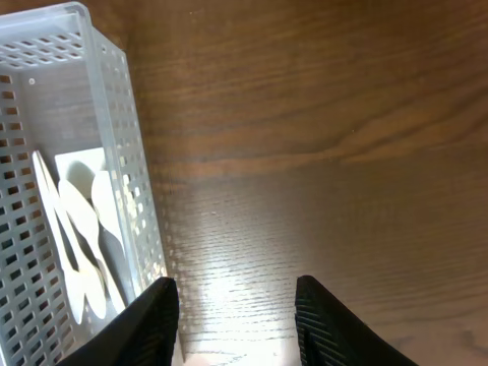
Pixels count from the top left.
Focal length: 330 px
Query: Operator here: in the gripper camera, should I jog up or down to aim at the white container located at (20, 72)?
A: down
B: up
Result: B
Query: Is the white container leftwards compared to the claw?
A: No
B: Yes
Result: B
Query: What side-to-side motion aligns the claw with the spoon located at (76, 204)?
A: 143 millimeters to the right
B: 143 millimeters to the left
Result: B
Query: Project the fingertip-to-white container vector onto the approach axis: how long is it?
A: 741 millimeters
B: 1320 millimeters
C: 416 millimeters
D: 234 millimeters
Result: D
Query: Depth reading at the spoon located at (76, 204)?
A: 527 millimeters
B: 302 millimeters
C: 173 millimeters
Result: B
